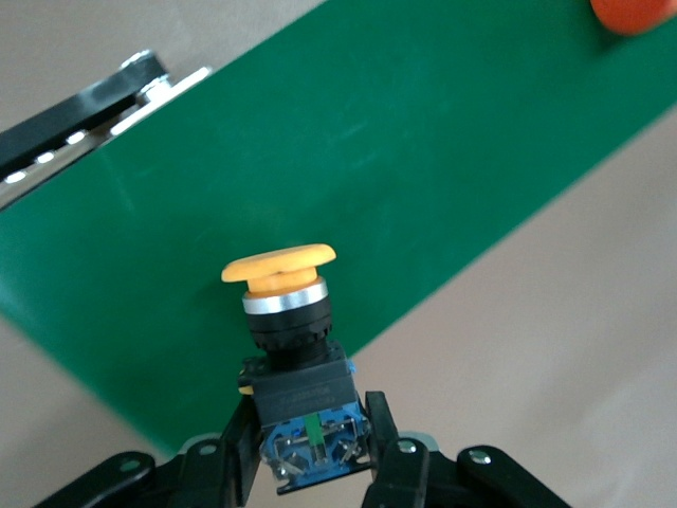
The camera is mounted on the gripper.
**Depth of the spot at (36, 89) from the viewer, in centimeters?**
21.1 cm

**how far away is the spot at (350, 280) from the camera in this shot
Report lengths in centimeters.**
20.7 cm

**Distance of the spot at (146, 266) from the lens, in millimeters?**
181 mm

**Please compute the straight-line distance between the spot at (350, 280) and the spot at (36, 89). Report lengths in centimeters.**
19.1 cm

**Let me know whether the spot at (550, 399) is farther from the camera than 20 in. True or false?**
false

